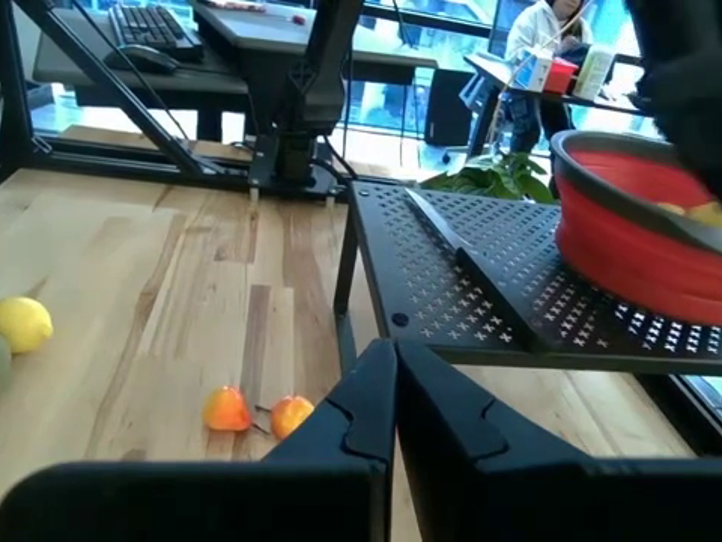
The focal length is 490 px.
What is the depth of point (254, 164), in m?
0.71
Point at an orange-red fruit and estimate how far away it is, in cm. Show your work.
Position in the image: (226, 414)
Edge pixels: (227, 386), (227, 429)
Size in the image = 429 - 386 = 43 px
True size ~ 3.0 cm
Distance = focal length * true size / size in the image = 490 * 3.0 / 43 = 34.2 cm
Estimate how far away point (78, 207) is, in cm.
58.1
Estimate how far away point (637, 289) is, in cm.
31.7
